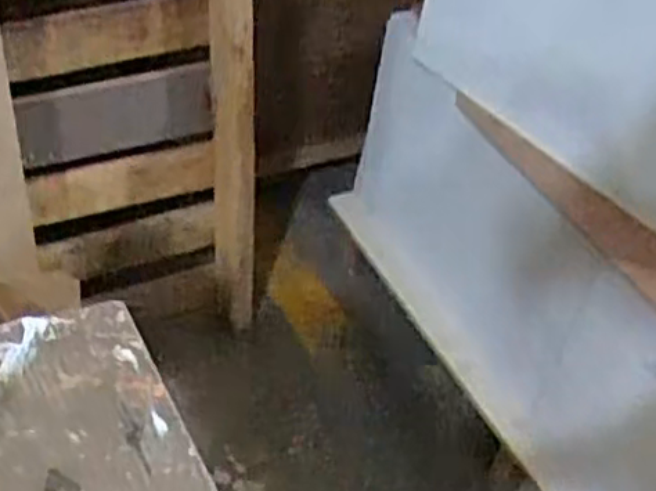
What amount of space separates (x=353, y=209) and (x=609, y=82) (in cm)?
52.4

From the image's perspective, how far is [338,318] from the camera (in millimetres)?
1730

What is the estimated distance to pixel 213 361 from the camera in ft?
5.58

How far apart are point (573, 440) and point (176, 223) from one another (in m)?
0.73

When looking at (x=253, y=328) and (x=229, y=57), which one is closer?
(x=229, y=57)

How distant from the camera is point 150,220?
5.185 ft

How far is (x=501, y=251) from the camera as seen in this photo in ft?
5.08

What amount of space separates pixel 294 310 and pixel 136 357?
4.100ft

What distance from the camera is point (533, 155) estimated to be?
1461mm

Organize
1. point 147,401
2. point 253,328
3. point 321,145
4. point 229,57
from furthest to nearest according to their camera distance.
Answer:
point 321,145, point 253,328, point 229,57, point 147,401

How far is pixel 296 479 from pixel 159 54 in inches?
28.18

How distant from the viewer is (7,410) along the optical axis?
46.7 cm

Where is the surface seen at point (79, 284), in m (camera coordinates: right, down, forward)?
(-0.440, 0.067, 1.572)

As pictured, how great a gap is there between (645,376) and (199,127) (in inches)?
31.84

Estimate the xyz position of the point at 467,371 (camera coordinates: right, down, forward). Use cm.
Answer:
(22.9, 21.8, 162.0)

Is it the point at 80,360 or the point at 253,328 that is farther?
the point at 253,328

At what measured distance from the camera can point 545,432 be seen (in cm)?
133.1

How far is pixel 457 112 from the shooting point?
4.701 feet

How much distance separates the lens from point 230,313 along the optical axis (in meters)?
1.72

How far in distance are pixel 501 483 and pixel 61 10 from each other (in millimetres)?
1017

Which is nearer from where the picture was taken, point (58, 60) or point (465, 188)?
point (58, 60)

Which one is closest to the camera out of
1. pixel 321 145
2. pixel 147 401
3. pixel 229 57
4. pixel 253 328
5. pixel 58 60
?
pixel 147 401

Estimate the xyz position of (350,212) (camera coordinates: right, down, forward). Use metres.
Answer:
(0.036, -0.059, 1.753)
